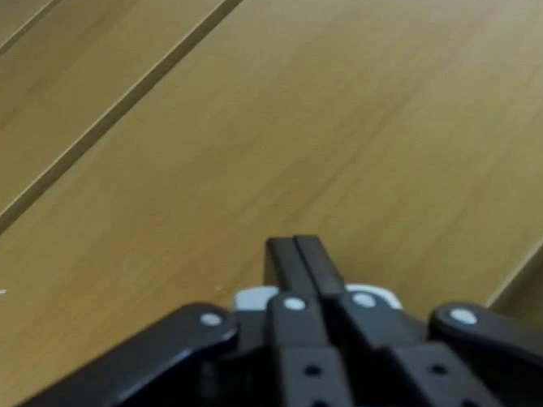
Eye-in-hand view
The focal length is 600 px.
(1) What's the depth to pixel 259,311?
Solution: Around 0.134 m.
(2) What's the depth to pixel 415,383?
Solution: Around 0.097 m.
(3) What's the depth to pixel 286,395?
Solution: Around 0.091 m.
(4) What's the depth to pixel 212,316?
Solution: Around 0.118 m.
